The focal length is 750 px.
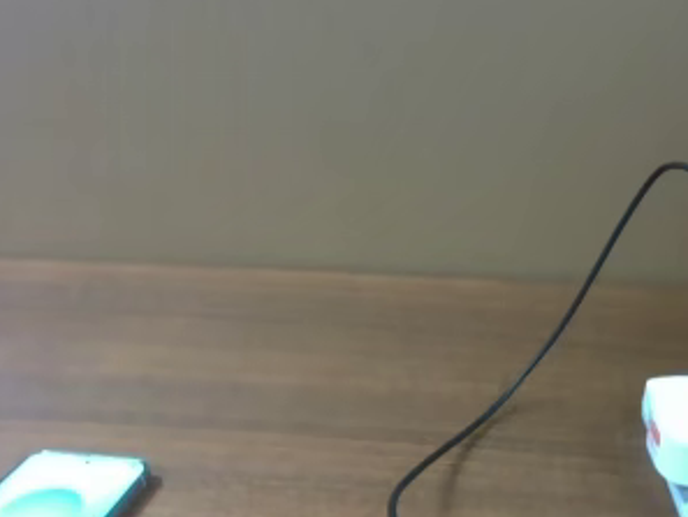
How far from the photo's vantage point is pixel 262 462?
1.382 feet

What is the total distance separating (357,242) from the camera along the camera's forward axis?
0.654m

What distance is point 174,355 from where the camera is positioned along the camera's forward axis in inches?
21.15

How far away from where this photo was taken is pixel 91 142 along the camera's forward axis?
671mm

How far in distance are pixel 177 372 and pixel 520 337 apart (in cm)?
23.4

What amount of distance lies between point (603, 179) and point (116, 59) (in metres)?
0.395

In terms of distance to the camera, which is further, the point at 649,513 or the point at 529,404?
the point at 529,404

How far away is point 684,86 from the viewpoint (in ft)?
1.789

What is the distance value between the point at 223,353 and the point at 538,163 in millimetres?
281

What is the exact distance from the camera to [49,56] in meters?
0.650

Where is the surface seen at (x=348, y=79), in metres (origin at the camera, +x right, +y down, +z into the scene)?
(0.006, -0.138, 0.603)

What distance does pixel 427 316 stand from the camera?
571mm

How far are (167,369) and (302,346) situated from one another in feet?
0.289

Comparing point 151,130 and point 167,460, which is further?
point 151,130

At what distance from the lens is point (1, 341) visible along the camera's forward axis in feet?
1.874

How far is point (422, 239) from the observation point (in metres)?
0.641

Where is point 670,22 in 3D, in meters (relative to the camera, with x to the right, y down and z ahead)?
(0.241, -0.176, 0.530)

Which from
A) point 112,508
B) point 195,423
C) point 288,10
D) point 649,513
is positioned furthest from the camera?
point 288,10

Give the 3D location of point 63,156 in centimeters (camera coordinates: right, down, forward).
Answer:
(-22.6, -8.3, 68.2)

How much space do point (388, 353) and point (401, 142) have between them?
183mm

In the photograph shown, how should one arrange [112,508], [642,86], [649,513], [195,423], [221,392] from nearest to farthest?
[649,513], [112,508], [195,423], [221,392], [642,86]

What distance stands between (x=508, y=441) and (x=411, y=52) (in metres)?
0.312

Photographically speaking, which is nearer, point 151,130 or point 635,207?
point 635,207
